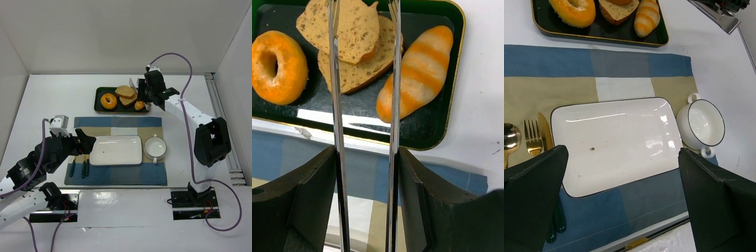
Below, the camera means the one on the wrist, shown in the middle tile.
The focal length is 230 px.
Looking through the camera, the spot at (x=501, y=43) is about 27 cm away.
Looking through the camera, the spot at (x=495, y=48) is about 27 cm away.
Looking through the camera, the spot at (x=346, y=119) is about 30 cm away.
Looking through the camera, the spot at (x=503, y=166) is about 27 cm away.
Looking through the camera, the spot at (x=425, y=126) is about 28 cm away.
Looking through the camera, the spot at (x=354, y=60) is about 25 cm away.
